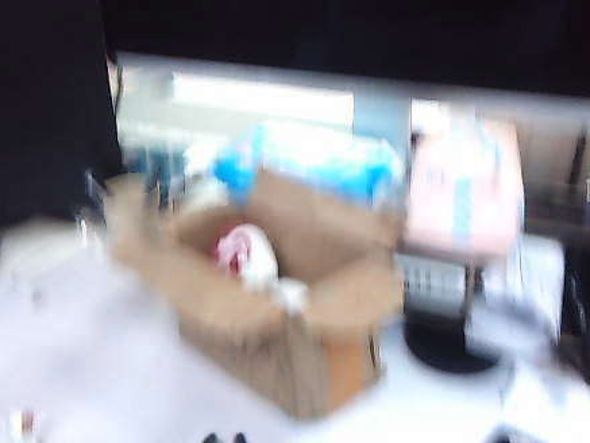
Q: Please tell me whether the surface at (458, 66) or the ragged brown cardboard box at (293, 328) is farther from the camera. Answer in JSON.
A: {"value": "surface at (458, 66)"}
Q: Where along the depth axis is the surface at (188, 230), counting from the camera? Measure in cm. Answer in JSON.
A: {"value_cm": 63}
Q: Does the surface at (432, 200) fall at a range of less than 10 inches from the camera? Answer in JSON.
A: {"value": false}
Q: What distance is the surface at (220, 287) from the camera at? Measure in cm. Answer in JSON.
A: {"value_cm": 53}
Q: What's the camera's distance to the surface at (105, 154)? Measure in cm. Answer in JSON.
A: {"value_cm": 80}
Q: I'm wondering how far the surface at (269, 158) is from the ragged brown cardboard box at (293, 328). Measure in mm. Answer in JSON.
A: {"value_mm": 268}
